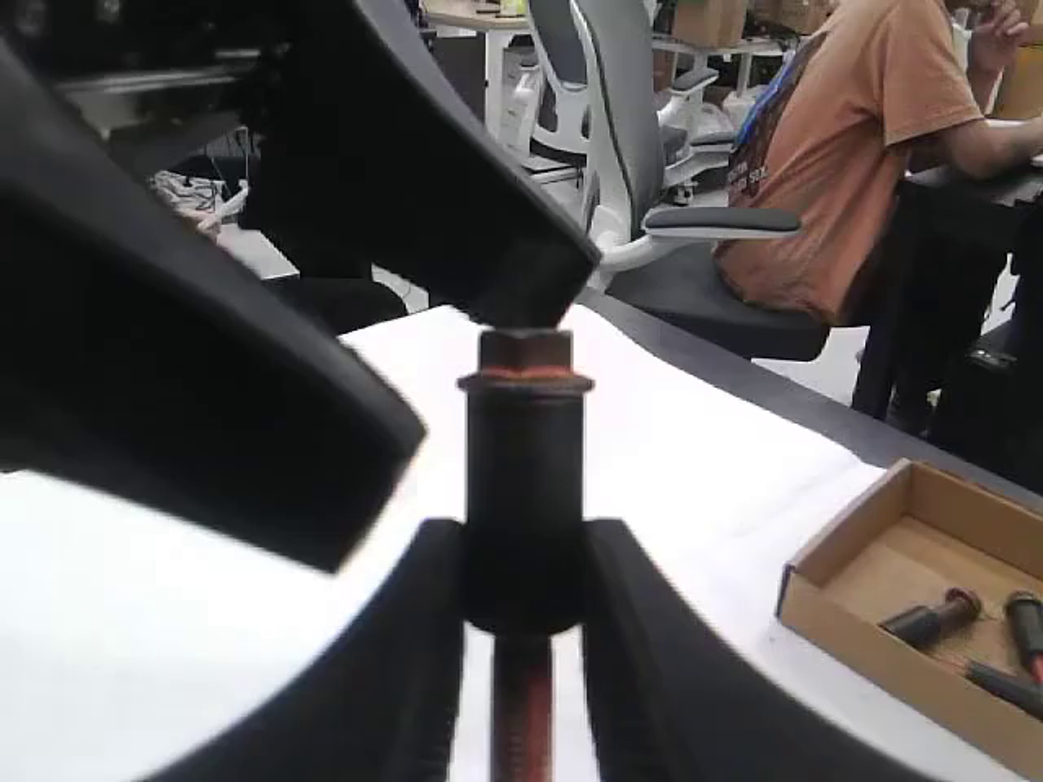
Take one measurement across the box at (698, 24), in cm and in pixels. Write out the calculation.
True size: about 28.0 cm
Endpoints: (673, 24), (743, 24)
Size in pixels = 743 - 673 = 70 px
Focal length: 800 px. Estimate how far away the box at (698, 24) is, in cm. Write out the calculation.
Distance from the camera = focal length * true size / size in pixels = 800 * 28.0 / 70 = 320.0 cm
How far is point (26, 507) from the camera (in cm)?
52.1
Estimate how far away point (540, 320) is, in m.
0.148
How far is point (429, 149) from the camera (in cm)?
14.5
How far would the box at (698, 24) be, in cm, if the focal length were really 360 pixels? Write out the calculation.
Distance from the camera = focal length * true size / size in pixels = 360 * 28.0 / 70 = 144.0 cm
